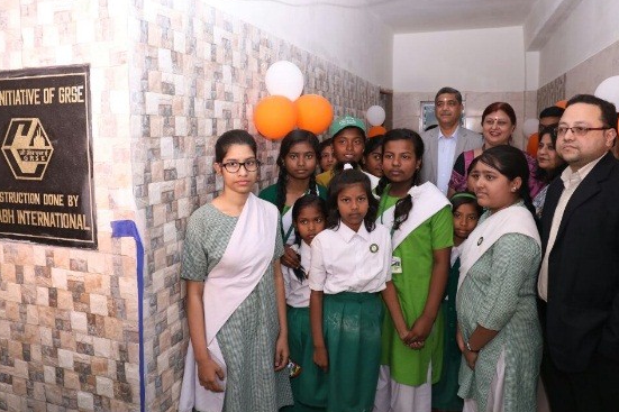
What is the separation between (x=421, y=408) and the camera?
2226 mm

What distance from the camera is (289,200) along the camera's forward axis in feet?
7.75

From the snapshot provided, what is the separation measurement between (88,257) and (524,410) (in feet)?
5.99

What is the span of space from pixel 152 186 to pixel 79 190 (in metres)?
0.29

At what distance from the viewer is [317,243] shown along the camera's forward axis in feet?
6.66

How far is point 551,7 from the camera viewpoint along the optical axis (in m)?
4.51

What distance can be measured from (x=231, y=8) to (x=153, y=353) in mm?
1610

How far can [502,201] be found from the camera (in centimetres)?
192

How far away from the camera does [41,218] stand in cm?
183

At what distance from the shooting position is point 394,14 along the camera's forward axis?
5.79m

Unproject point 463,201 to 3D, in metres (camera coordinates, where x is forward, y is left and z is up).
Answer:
(2.33, -0.77, 0.02)

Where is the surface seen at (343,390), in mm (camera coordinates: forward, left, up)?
(2092, -149, -819)

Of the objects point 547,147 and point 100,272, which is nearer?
point 100,272

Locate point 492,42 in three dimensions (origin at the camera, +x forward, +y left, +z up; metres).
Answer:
(6.79, -2.68, 2.41)

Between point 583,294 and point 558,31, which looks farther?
point 558,31

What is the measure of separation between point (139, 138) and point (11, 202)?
699 millimetres

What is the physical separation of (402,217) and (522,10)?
4984 millimetres

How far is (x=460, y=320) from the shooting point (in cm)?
205

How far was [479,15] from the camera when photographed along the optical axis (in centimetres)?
598

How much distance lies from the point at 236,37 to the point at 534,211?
1606mm

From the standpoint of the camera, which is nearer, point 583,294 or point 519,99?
point 583,294

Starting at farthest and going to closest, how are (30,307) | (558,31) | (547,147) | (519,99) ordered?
(519,99) > (558,31) > (547,147) > (30,307)

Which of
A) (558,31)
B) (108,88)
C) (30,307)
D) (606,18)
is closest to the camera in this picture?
(108,88)
